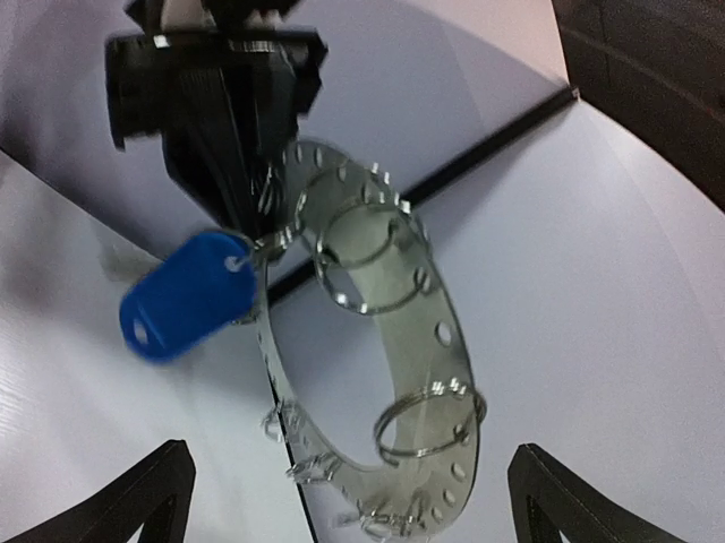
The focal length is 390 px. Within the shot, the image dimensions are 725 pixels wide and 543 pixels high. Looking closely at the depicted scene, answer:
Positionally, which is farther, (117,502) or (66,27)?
(66,27)

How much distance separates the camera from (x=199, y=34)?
0.430 feet

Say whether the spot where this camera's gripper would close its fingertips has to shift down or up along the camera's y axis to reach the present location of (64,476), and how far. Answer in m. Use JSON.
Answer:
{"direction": "down", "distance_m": 0.161}

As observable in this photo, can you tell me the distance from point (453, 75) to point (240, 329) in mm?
686

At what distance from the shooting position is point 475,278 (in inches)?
27.93

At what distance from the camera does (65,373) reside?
1.203 feet

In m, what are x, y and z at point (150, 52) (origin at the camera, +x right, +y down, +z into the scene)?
(-0.079, -0.086, 0.120)

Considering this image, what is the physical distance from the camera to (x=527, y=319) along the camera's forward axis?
615 mm

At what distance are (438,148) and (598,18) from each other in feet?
8.821

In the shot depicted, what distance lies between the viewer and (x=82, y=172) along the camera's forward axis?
549 mm

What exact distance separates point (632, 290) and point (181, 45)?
0.683 meters

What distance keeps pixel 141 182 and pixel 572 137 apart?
896 millimetres

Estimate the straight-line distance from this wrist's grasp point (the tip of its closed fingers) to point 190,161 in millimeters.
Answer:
141

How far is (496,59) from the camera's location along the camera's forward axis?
67.7 centimetres

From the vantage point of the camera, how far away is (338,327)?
815 millimetres

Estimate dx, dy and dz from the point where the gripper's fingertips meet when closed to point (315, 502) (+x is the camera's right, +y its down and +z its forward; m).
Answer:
(-0.068, 0.370, 0.532)

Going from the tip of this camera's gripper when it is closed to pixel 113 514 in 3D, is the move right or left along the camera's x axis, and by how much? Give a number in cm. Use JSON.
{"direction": "left", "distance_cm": 4.7}

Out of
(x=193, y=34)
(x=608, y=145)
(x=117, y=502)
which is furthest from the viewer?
(x=608, y=145)

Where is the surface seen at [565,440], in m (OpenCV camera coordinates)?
(0.319, 0.251, 0.484)

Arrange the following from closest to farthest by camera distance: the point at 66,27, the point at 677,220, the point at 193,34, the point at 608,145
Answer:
1. the point at 193,34
2. the point at 66,27
3. the point at 677,220
4. the point at 608,145

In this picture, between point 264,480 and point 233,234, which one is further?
point 264,480

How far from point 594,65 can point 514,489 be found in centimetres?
344.4

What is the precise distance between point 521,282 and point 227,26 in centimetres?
64.0

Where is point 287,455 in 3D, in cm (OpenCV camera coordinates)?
(-12.2, 34.2, 66.6)

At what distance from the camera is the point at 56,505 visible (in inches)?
10.22

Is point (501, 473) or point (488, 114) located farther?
point (488, 114)

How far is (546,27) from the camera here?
25.13 inches
